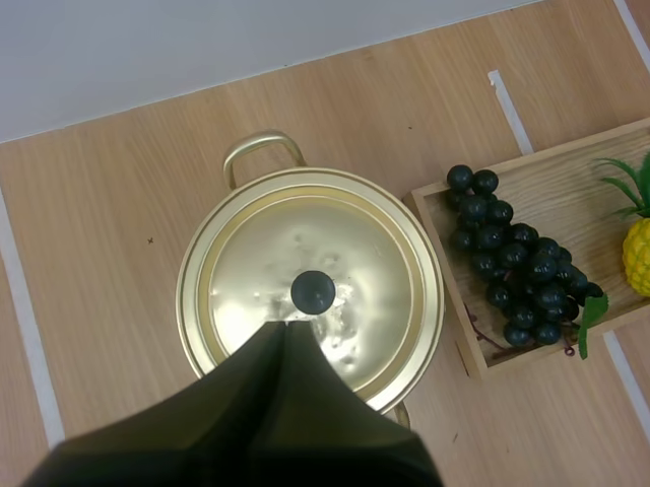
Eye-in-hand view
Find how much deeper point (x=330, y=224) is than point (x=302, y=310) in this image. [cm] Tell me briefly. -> Point (x=330, y=224) is 3.7 cm farther back.
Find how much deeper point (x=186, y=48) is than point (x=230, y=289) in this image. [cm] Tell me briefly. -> Point (x=186, y=48) is 3.9 cm farther back.
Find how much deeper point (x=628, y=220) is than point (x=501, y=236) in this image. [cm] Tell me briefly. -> Point (x=628, y=220) is 5.6 cm farther back.
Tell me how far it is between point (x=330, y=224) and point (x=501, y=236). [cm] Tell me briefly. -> Close to 13.3 cm.
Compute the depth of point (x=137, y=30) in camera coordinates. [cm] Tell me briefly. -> Point (x=137, y=30) sits about 26.3 cm away.
